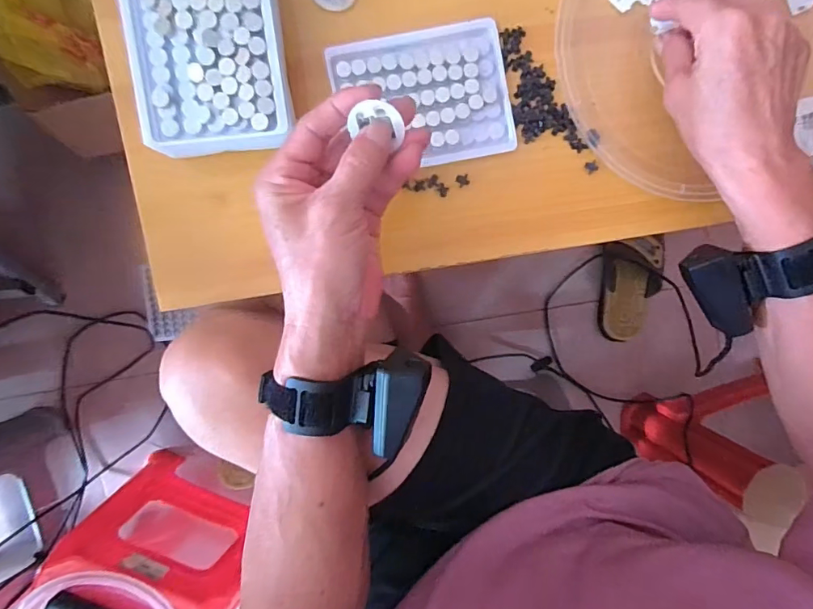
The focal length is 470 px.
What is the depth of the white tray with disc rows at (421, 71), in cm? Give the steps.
Edges: (331, 88), (502, 55)
Real size ≈ 13.1 cm
Apparent size = √((502 - 331)² + (88 - 55)²) = 174 px
Distance = focal length · real size / apparent size = 470 · 13.1 / 174 = 35.4 cm
